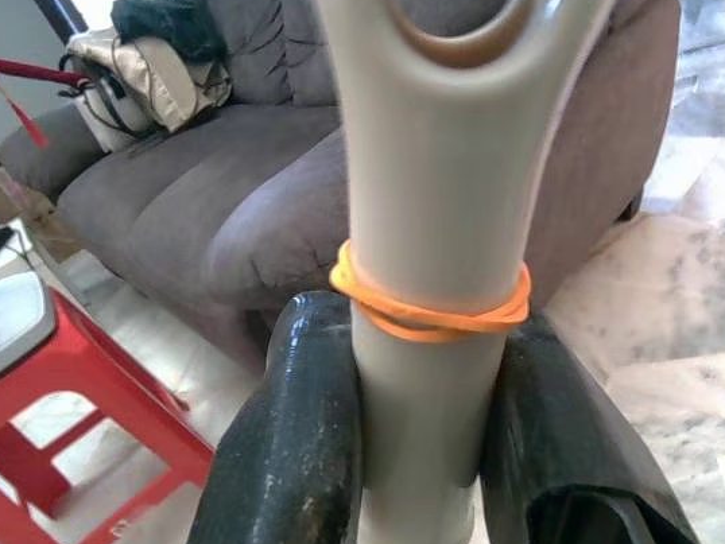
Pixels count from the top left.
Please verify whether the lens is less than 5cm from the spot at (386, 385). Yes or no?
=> no
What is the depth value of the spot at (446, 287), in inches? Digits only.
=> 2.4
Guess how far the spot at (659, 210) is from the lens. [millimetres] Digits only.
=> 1214
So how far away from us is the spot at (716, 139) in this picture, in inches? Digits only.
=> 53.1
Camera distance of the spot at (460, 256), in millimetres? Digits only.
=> 62
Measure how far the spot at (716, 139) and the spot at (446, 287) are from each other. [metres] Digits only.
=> 1.591
